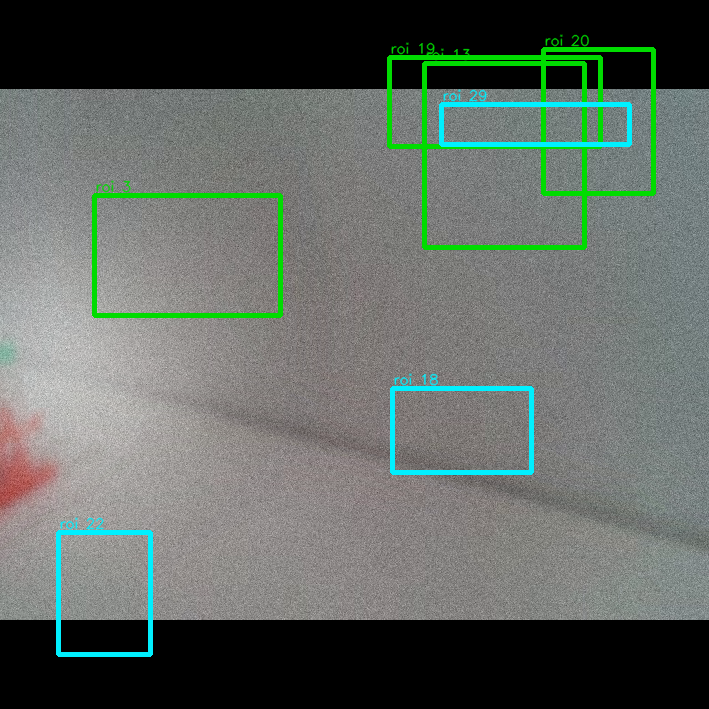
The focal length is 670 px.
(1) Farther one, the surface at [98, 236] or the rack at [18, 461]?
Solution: The surface at [98, 236]
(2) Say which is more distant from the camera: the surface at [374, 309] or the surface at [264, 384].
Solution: The surface at [264, 384]
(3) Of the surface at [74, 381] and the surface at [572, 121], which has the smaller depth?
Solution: The surface at [572, 121]
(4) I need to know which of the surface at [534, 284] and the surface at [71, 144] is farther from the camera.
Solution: The surface at [71, 144]
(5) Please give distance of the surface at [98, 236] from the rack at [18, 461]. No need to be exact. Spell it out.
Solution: Twenty-one centimetres
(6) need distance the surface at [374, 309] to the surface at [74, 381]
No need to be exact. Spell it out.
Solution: Thirty-four centimetres
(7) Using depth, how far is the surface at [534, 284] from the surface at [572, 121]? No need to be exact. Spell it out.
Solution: Ten centimetres
